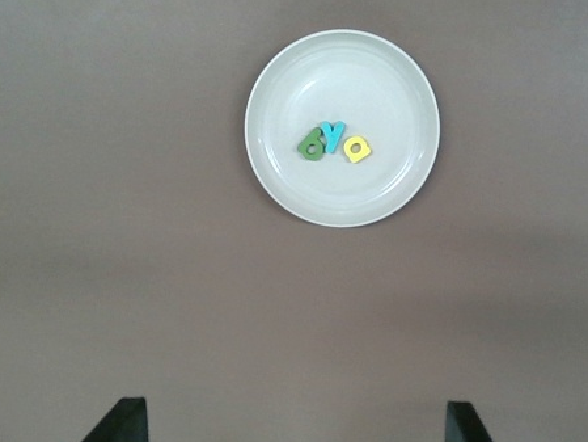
### Depth estimate for the spot at pixel (511, 189), please. (in m)
0.536 metres

### Give the depth of the spot at pixel (561, 193) relative to the camera. (in m)
0.532 metres

### Along the viewing direction, how far away is the spot at pixel (228, 375) in m?
0.619 metres

### What's the camera depth reading for the spot at pixel (504, 261) in m?
0.555 metres

### Along the viewing direction, how far away is the spot at pixel (237, 156) in m?
0.555 metres

### The spot at pixel (441, 72) — depth in m?
0.515 metres

### What distance separates the spot at pixel (296, 163) from the camera in m?
0.545 metres

